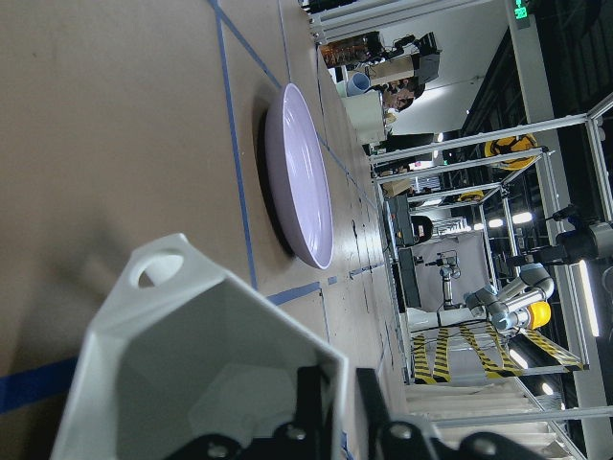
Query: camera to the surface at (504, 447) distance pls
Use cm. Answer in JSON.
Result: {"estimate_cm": 10.4}
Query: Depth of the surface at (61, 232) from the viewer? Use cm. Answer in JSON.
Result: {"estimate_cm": 15.8}
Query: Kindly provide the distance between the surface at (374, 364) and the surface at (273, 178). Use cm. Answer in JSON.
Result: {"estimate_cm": 71.6}
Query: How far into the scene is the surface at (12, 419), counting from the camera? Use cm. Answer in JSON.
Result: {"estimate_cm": 12.8}
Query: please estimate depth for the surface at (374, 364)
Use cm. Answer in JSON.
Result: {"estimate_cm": 99.3}
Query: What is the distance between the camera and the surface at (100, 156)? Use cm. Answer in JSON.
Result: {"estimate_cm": 18.6}
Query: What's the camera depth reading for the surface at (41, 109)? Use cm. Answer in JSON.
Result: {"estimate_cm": 15.8}
